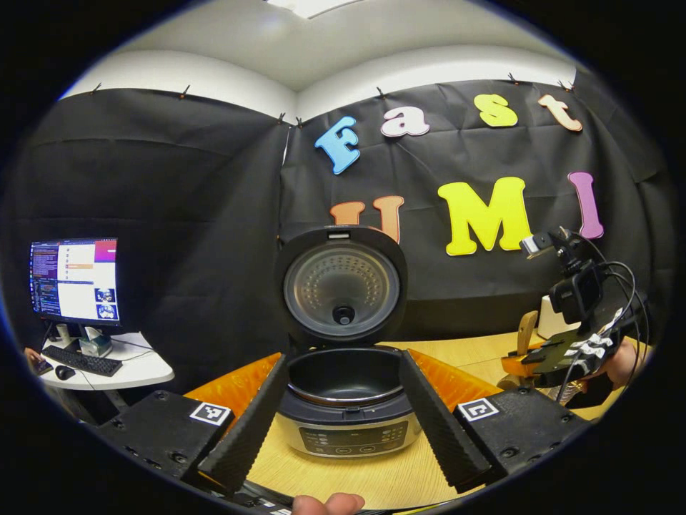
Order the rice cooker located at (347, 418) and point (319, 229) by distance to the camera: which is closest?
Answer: the rice cooker located at (347, 418)
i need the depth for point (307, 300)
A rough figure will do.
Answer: 38 centimetres
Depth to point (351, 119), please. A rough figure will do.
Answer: 94 centimetres
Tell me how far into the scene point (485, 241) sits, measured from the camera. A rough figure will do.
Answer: 65 centimetres
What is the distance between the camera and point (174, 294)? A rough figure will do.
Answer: 69 centimetres
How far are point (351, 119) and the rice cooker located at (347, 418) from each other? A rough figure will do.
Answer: 124 centimetres
